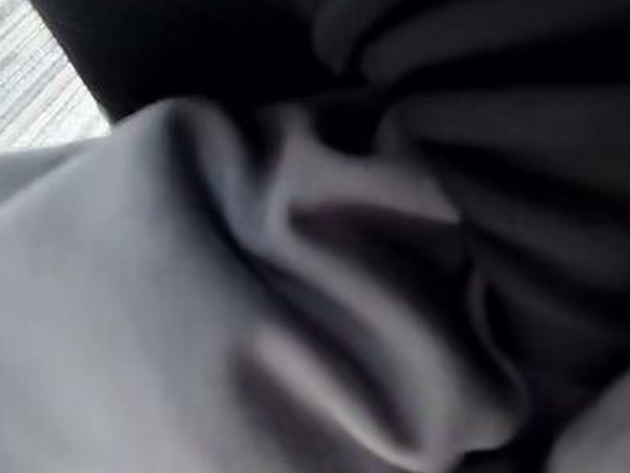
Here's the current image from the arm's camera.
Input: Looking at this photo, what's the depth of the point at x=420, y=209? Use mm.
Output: Close to 82 millimeters.
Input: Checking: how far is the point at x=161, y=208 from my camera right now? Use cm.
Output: Depth: 8.1 centimeters.
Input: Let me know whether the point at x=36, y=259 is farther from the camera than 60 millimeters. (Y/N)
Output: Y.
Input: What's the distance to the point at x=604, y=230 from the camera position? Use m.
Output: Approximately 0.062 meters.
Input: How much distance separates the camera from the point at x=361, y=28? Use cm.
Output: Its depth is about 8.7 centimeters.
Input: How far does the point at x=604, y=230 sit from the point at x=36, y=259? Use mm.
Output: Around 90 millimeters, point to point.
